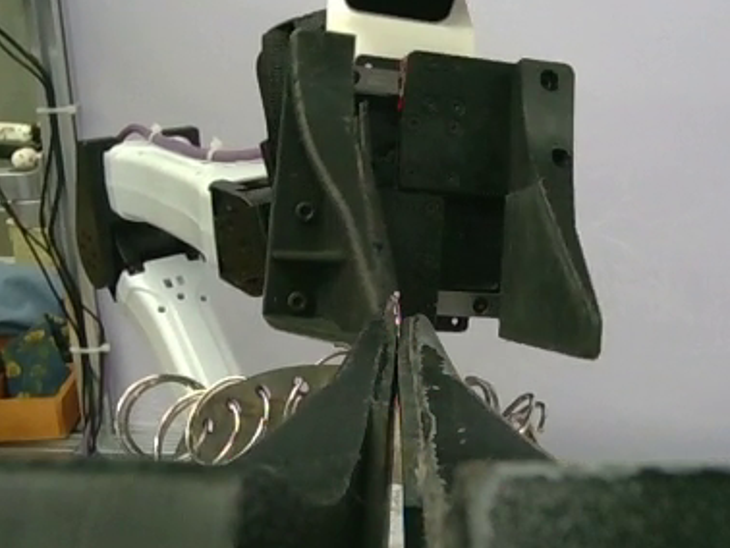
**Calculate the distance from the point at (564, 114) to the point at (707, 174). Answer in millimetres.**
approx 567 millimetres

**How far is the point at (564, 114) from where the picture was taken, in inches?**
The depth is 10.2 inches.

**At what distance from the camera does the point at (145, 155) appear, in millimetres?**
That's 523 millimetres.

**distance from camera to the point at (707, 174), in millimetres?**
Looks like 750 millimetres.

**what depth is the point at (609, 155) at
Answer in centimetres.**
Roughly 75.2 centimetres from the viewpoint.

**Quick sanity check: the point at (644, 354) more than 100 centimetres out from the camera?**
no

